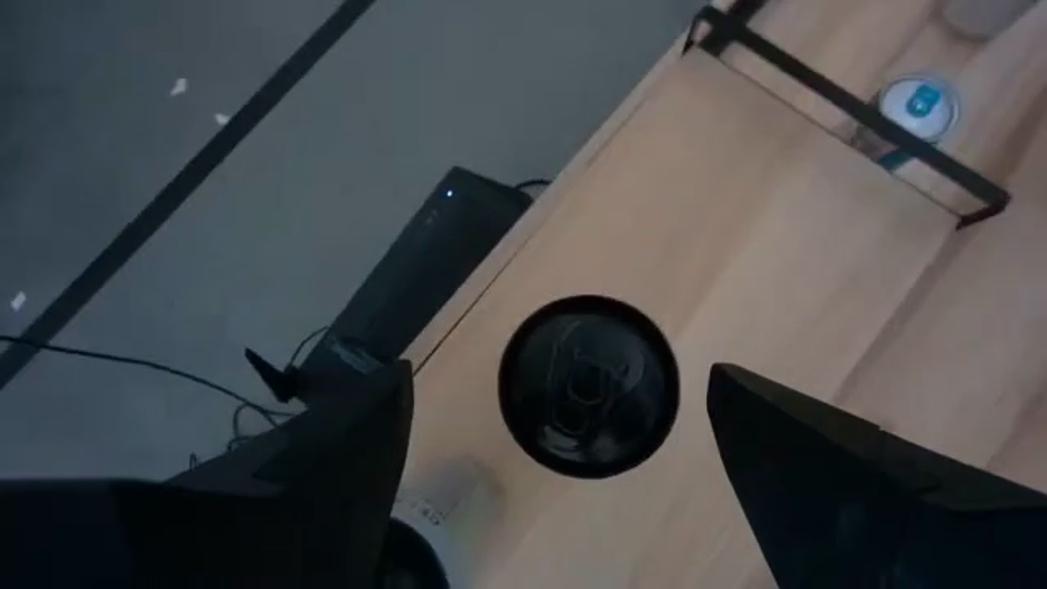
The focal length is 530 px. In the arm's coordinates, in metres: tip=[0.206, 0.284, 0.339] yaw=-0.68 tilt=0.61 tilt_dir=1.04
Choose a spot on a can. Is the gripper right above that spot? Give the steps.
Can: pixel (918, 100)
Spot straight below the gripper: (581, 420)
Gap right in the image: about 0.228 m
Gap up in the image: about 0.205 m
Image right, in the arm's axes = (cos(yaw), sin(yaw)) = (cos(-0.68), sin(-0.68)) = (0.778, -0.629)
Image up, in the arm's axes = (-sin(yaw), cos(yaw)) = (0.629, 0.778)
Move = gap right * image right + gap up * image up = 0.228 * (0.778, -0.629) + 0.205 * (0.629, 0.778) = (0.306, 0.016) m
Target = tip + move = (0.206, 0.284) + (0.306, 0.016) = (0.512, 0.300) m
Length of the move = sqrt(0.306^2 + 0.016^2) = 0.306 m
Lined up (within 0.02 m)? 0.306 >= 0.02, so no
